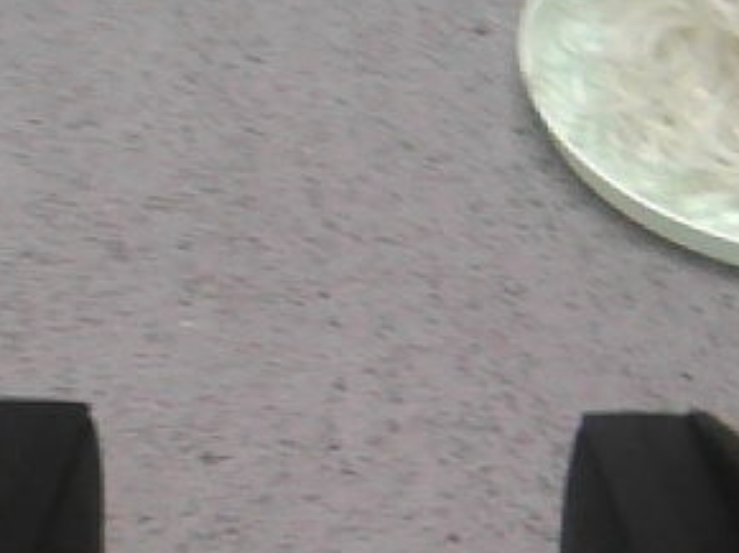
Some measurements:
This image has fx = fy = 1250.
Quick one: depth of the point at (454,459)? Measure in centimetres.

Close to 33.0 centimetres.

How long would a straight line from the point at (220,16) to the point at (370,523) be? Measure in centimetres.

I get 21.9 centimetres.

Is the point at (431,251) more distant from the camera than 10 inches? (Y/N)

Y

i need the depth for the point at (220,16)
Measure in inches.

It's roughly 18.0 inches from the lens.

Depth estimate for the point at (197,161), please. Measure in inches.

It's 16.0 inches away.

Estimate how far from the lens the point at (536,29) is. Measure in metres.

0.417 metres.

